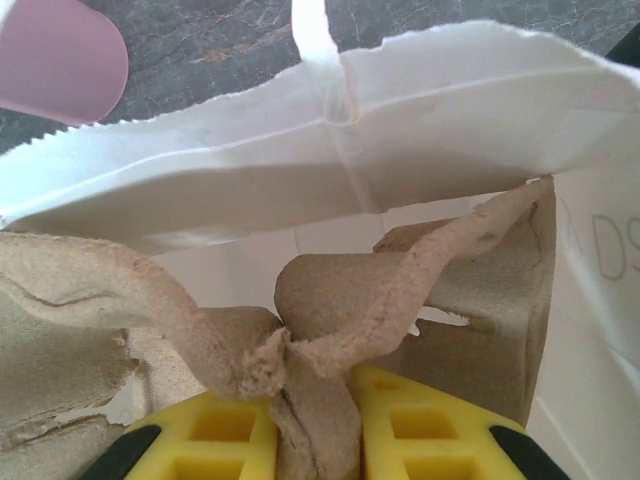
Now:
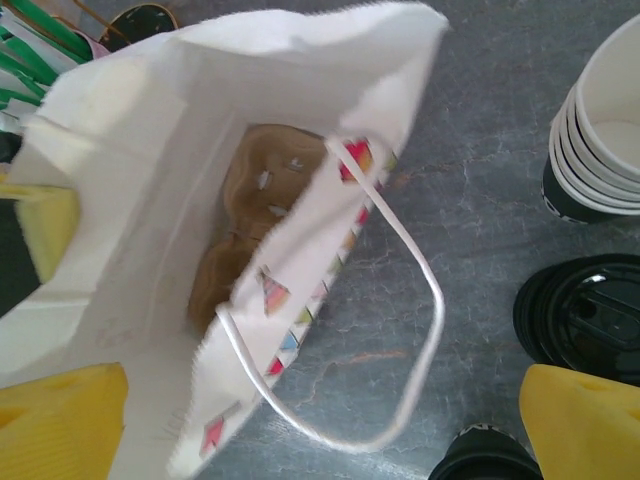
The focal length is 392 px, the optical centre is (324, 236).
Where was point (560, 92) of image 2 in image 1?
out of view
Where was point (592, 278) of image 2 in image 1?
out of view
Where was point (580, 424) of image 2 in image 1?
on the gripper
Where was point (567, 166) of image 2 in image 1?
out of view
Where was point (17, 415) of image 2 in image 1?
on the gripper
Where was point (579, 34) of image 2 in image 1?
out of view
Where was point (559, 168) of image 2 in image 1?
out of view
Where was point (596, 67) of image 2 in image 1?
out of view
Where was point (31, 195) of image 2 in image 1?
moved
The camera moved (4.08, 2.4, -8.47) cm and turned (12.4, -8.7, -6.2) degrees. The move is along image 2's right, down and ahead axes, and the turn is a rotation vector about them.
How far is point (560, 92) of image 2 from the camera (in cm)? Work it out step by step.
In image 1: out of view, so can't triangulate
Depth by eye ≈ 35.5 cm
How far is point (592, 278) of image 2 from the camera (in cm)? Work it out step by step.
In image 1: out of view, so can't triangulate
Depth by eye ≈ 25.7 cm
